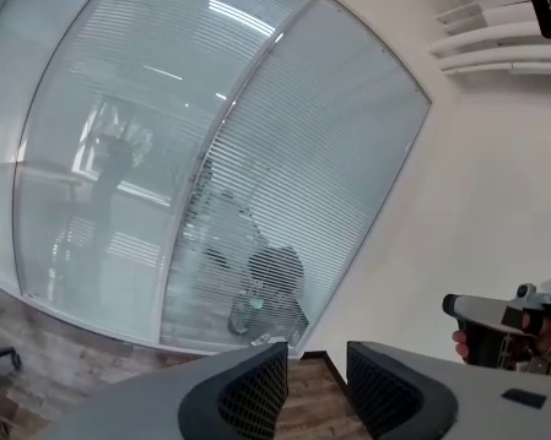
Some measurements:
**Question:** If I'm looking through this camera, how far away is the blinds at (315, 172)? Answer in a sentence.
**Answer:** I'd say 102 cm.

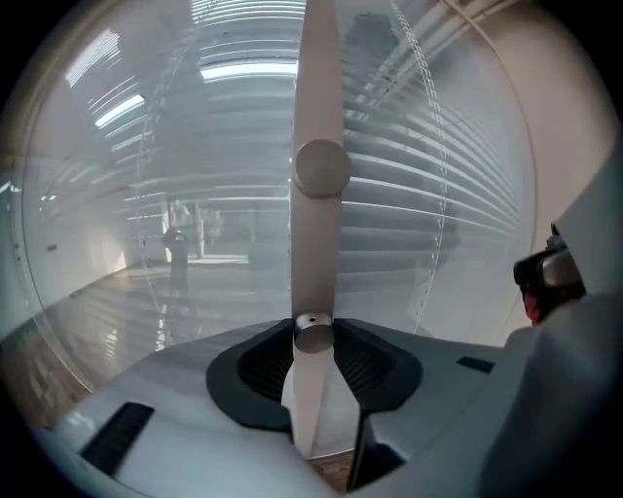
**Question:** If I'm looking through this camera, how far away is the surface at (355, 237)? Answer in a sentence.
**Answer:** I'd say 14 cm.

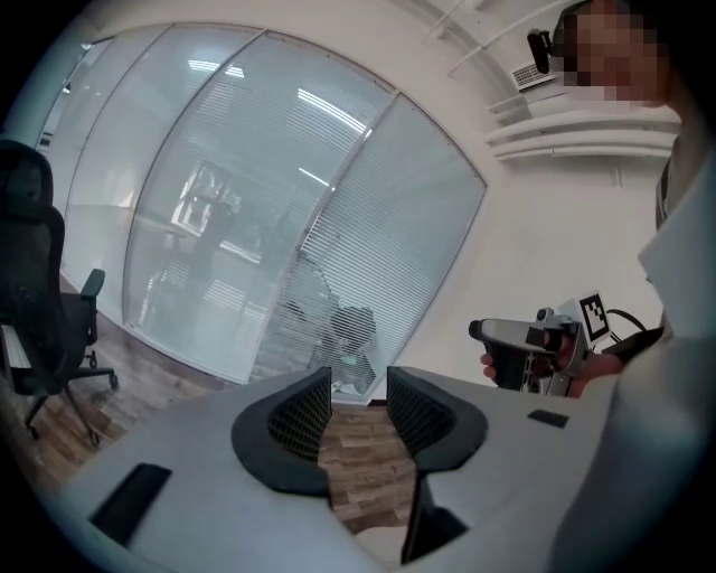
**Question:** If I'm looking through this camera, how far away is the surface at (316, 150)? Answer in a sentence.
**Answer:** I'd say 78 cm.

